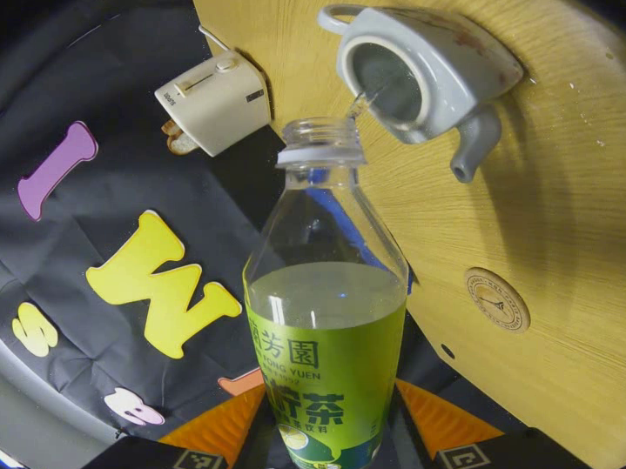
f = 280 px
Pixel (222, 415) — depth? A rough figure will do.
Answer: Approximately 9 cm
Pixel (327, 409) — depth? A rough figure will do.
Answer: Approximately 9 cm
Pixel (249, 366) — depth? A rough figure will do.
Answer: Approximately 62 cm
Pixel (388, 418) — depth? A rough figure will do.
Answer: Approximately 11 cm
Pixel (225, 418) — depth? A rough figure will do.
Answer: Approximately 9 cm
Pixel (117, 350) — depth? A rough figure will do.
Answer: Approximately 56 cm
